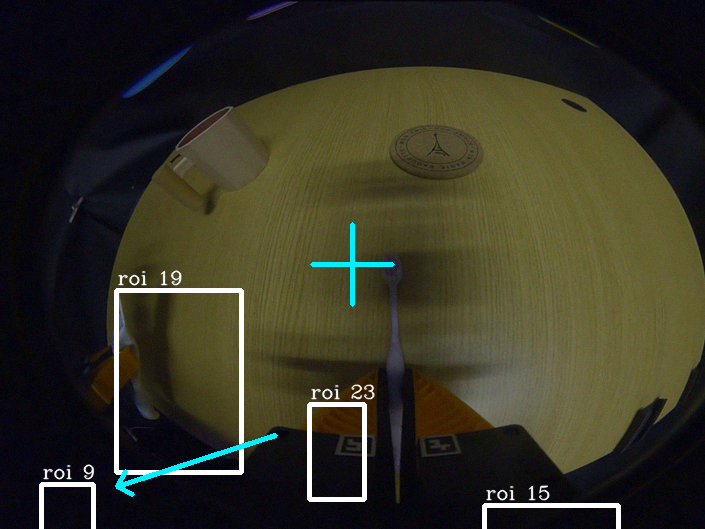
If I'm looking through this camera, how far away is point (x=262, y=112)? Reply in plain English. Point (x=262, y=112) sits about 340 millimetres away.
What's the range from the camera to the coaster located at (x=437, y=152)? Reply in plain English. Around 190 millimetres.
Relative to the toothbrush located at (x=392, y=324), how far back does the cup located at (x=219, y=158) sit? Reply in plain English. By about 45 millimetres.
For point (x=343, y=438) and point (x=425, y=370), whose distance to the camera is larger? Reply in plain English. Farther: point (x=425, y=370)
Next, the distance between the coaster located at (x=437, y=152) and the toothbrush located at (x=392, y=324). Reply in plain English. About 178 millimetres apart.
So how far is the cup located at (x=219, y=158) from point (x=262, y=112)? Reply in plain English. About 259 millimetres.
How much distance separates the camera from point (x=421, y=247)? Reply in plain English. Depth: 162 millimetres.
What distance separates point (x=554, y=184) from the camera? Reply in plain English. It's about 148 millimetres away.
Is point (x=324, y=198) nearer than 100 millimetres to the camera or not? No.
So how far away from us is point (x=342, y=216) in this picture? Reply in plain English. Roughly 189 millimetres from the viewpoint.
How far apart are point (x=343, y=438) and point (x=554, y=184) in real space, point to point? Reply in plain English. Around 263 millimetres, point to point.
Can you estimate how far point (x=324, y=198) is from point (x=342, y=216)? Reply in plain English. I'd say 30 millimetres.
